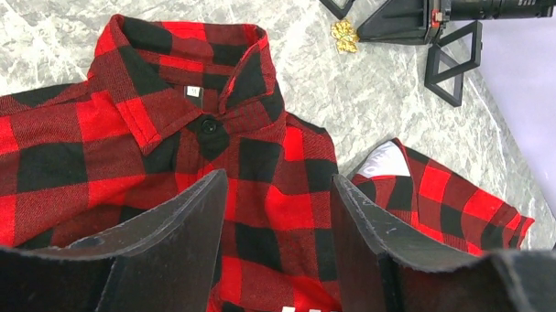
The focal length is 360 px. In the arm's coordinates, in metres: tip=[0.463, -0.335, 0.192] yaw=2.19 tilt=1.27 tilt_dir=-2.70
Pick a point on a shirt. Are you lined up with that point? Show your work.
Shirt: pixel (178, 102)
Where the gripper would land if it went straight down: (176, 219)
Offset right in the picture ~ -0.017 m
Offset up in the picture ~ 0.087 m
Picture right, in the arm's axes = (cos(yaw), sin(yaw)) = (cos(2.19), sin(2.19)) = (-0.580, 0.814)
Picture up, in the arm's axes = (-sin(yaw), cos(yaw)) = (-0.814, -0.580)
Move = offset right * picture right + offset up * picture up = -0.017 * (-0.580, 0.814) + 0.087 * (-0.814, -0.580) = (-0.061, -0.064) m
New position = tip + move = (0.463, -0.335) + (-0.061, -0.064) = (0.402, -0.399) m
Distance to move = sqrt((-0.061)**2 + (-0.064)**2) = 0.088 m
Lined up (within 0.02 m)? 0.088 >= 0.02, so no
